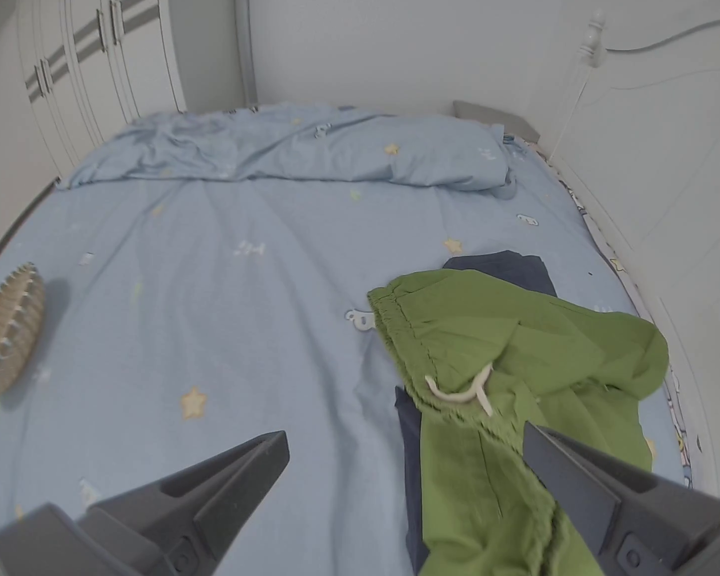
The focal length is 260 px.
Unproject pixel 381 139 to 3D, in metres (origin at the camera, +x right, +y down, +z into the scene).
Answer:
(0.040, -0.334, 0.540)

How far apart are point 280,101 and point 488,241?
1511 mm

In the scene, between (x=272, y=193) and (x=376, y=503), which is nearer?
(x=376, y=503)

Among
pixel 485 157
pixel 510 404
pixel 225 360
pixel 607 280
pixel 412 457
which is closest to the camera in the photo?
pixel 510 404

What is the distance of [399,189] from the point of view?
521 mm

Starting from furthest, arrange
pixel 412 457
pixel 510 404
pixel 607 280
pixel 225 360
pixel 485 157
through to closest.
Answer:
1. pixel 485 157
2. pixel 607 280
3. pixel 225 360
4. pixel 412 457
5. pixel 510 404

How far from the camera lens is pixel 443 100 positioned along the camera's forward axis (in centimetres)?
116.2

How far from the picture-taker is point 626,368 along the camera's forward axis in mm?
204

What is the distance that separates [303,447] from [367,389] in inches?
3.54

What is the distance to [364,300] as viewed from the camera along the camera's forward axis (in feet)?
1.121

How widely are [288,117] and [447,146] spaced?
0.431 metres

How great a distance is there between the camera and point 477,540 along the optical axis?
0.455 ft

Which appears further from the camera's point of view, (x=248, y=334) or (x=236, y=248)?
(x=236, y=248)

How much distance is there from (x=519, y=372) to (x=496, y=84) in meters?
1.505

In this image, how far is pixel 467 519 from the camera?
0.153m

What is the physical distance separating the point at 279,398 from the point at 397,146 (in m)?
0.529

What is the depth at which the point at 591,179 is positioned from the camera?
1.711 feet

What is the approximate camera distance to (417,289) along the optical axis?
313 millimetres

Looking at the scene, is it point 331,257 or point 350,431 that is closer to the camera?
point 350,431

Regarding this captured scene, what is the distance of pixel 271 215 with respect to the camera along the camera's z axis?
0.456 m

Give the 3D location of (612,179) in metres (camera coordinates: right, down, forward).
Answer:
(0.626, -0.295, 0.442)

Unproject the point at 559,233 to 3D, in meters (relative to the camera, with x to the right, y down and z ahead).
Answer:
(0.427, -0.128, 0.455)

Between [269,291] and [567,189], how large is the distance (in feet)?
2.609
